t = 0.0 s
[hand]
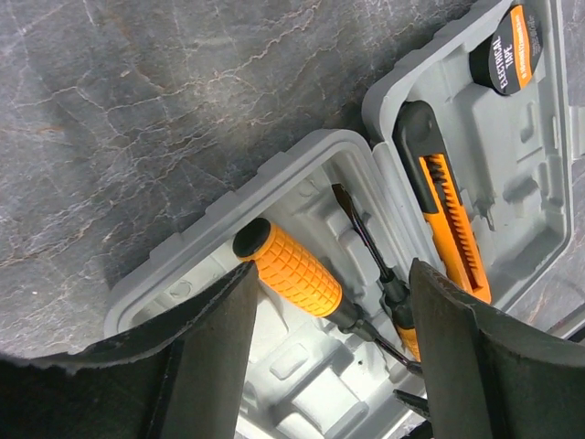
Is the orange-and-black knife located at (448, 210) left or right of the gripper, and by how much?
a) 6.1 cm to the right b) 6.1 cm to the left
a)
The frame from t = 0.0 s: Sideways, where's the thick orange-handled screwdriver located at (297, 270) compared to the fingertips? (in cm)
1.5 cm to the left
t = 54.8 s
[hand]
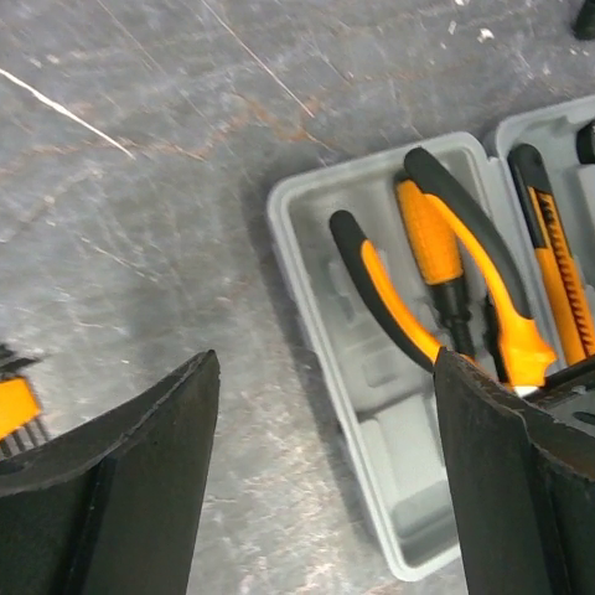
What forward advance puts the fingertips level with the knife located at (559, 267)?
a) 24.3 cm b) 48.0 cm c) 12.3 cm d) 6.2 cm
c)
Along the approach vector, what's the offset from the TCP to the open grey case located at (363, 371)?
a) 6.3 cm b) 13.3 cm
a)
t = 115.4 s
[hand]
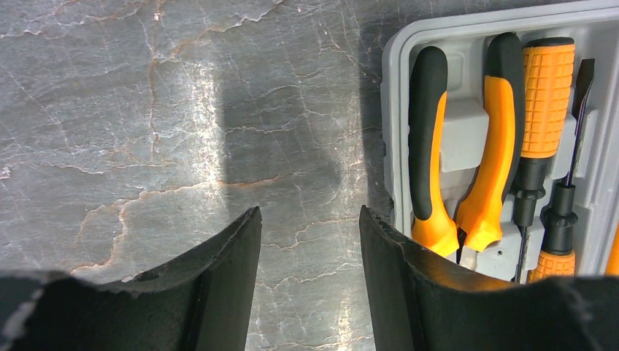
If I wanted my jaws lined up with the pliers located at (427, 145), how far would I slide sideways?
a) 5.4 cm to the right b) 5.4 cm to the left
a)
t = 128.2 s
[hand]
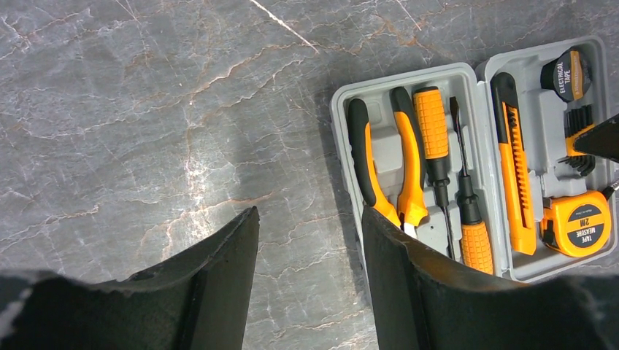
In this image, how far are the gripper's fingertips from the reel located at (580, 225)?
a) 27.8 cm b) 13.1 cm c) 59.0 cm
a)
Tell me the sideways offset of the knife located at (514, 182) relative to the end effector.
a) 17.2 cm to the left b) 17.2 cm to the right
b)
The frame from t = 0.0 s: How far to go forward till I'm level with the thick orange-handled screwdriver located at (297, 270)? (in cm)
0.7 cm
